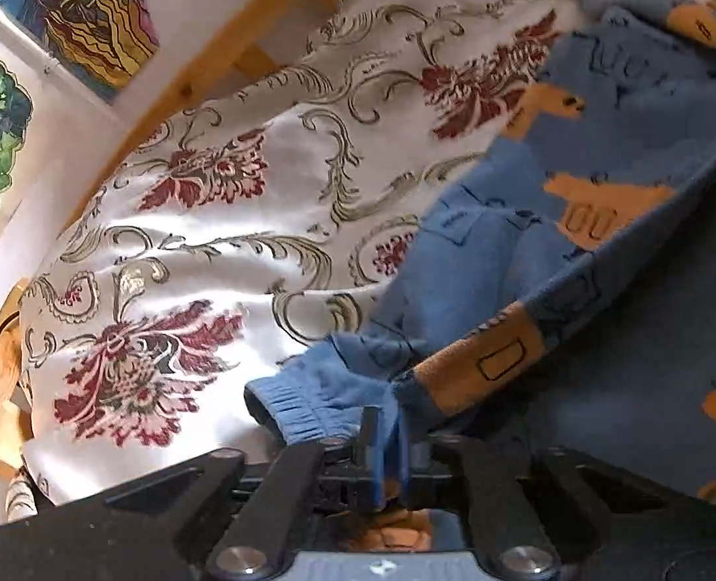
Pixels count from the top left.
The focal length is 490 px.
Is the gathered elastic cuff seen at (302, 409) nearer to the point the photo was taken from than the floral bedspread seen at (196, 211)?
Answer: yes
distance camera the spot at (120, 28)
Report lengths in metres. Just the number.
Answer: 0.640
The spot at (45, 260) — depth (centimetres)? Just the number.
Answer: 50.0
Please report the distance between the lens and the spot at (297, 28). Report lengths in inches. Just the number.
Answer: 28.2
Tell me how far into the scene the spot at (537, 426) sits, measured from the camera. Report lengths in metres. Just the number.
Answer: 0.161
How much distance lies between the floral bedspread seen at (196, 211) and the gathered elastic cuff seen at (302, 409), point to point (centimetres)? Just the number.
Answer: 31.8
